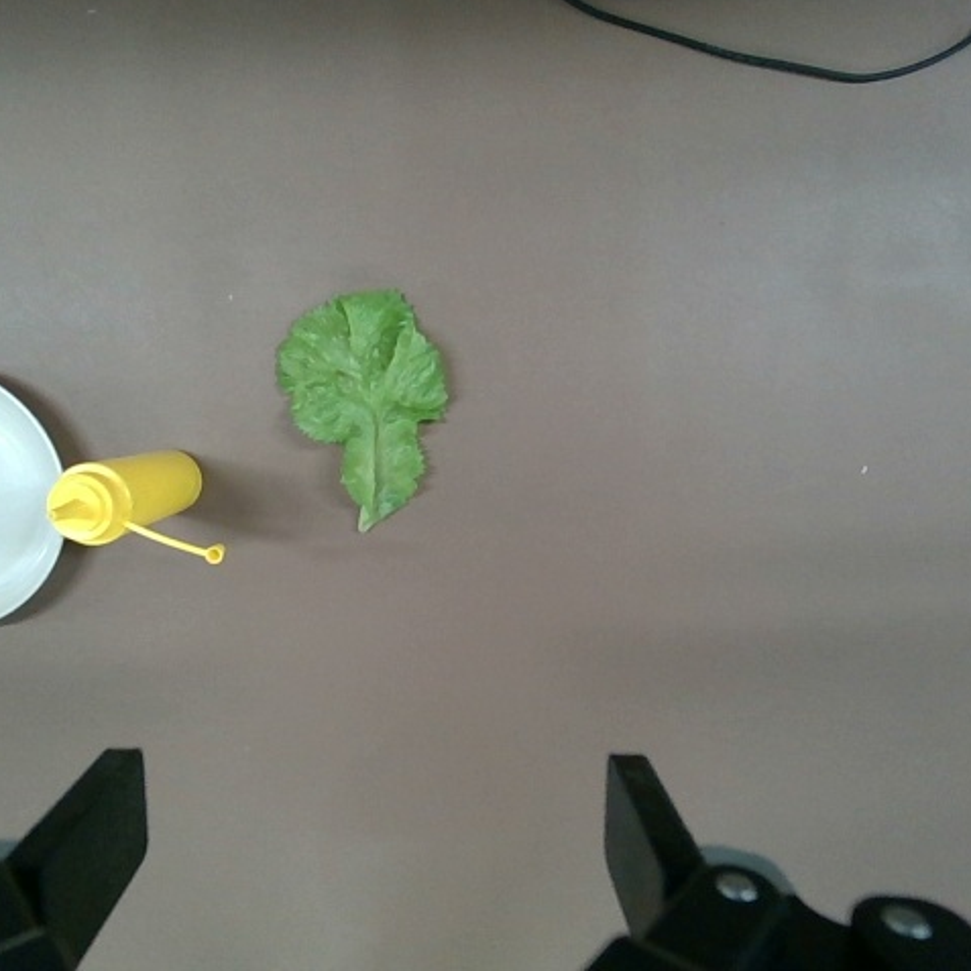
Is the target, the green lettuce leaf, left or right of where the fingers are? Left.
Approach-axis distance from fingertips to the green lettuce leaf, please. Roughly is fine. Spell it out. Four hundred fourteen millimetres.
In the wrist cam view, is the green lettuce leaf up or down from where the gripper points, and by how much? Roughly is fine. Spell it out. Up by ninety-four millimetres.
